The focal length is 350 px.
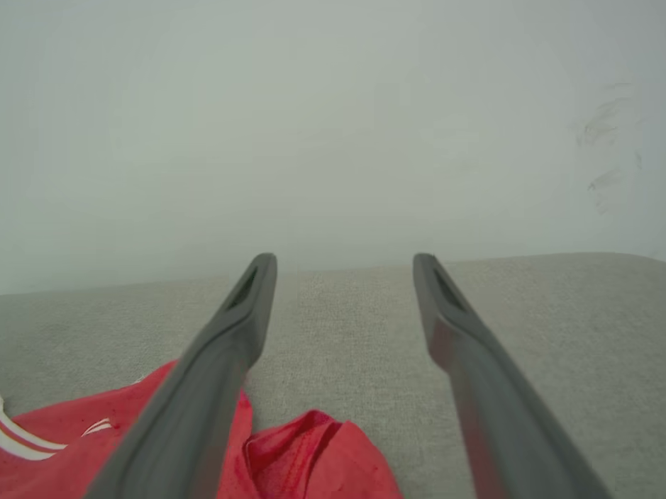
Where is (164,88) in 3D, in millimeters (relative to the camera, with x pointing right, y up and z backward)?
(-251, 241, -510)

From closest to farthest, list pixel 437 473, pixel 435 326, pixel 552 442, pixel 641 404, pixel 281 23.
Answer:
pixel 552 442 < pixel 435 326 < pixel 437 473 < pixel 641 404 < pixel 281 23

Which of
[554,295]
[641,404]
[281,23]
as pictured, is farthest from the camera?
[281,23]

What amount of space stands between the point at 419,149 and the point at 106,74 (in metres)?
0.484

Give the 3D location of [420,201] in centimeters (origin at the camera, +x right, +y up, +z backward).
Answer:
(14.3, 7.8, -55.7)

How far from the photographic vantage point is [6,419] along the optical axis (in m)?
0.256

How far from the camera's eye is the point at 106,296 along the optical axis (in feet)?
1.452

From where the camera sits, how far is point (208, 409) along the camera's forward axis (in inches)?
2.57

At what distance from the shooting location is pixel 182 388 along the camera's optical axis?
66 mm

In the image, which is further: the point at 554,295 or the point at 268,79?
the point at 268,79

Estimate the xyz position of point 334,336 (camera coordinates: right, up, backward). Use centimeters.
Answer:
(0.1, -7.6, -30.2)

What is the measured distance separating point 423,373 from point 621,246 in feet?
1.735

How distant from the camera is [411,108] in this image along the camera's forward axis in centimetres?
49.2

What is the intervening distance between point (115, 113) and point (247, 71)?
0.225 m

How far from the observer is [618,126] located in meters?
0.476

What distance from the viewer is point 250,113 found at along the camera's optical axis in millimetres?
516

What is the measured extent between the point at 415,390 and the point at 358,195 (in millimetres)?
370

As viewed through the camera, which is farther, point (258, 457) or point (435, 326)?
point (258, 457)

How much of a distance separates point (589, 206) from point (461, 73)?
0.300 meters

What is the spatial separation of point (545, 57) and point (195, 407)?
573 millimetres

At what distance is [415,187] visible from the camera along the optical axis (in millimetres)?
546

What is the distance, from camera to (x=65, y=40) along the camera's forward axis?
49.0cm

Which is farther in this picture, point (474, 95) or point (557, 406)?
point (474, 95)
